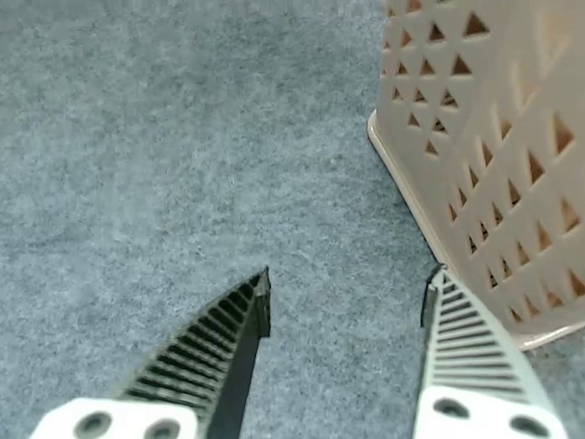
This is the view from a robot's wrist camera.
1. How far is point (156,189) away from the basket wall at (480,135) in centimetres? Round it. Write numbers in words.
seventeen centimetres
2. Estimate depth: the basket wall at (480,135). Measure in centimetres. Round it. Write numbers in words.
thirteen centimetres
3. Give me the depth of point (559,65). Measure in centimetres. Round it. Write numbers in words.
nine centimetres
